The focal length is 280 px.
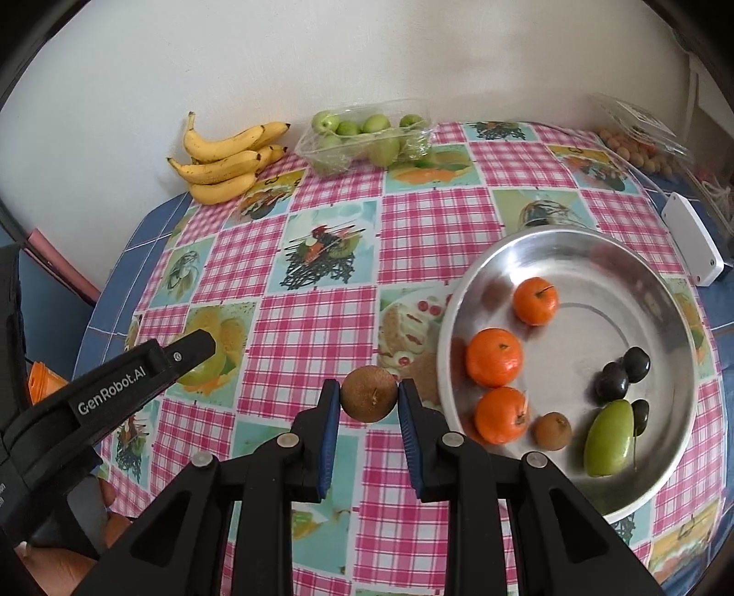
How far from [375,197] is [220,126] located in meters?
0.375

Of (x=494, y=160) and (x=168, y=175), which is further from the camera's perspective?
(x=168, y=175)

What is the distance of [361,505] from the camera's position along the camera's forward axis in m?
0.168

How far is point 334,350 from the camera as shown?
0.769 ft

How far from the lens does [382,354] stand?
222mm

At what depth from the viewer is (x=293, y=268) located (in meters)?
0.295

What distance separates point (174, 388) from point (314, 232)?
0.812 ft

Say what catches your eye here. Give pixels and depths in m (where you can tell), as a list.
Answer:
- green fruit (608, 437)
- metal bowl (569, 239): 0.192 m
- brown kiwi (369, 394): 0.115 m

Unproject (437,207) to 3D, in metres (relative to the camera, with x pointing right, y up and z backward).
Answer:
(0.077, 0.115, -0.280)

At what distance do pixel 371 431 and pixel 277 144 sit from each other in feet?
1.614

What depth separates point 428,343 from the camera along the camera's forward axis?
0.216m

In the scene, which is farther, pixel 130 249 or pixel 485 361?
pixel 130 249

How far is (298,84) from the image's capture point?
0.340 meters

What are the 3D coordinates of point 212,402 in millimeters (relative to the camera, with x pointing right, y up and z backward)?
(-153, -87, -242)

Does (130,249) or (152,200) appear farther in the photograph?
(152,200)

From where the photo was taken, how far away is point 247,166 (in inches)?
14.82

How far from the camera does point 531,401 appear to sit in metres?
0.171

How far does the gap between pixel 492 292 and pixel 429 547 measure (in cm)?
19.7
